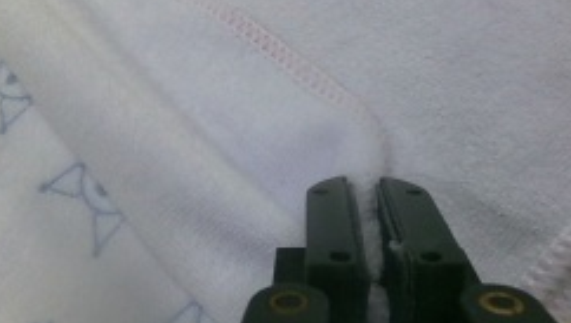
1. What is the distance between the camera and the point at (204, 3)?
160 mm
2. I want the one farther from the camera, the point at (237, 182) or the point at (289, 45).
The point at (289, 45)
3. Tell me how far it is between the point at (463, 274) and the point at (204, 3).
120 mm
